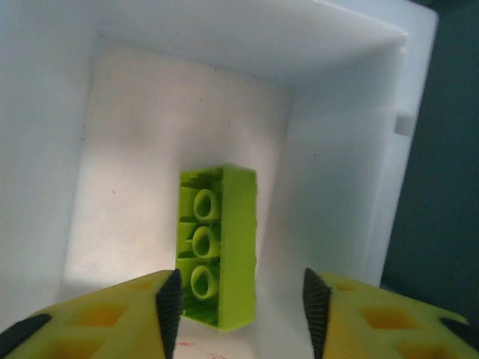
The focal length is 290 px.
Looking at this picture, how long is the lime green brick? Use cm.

Around 6.4 centimeters, longest side.

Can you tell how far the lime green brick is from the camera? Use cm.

About 12.1 centimeters from the camera.

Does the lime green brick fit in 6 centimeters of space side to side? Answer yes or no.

Yes.

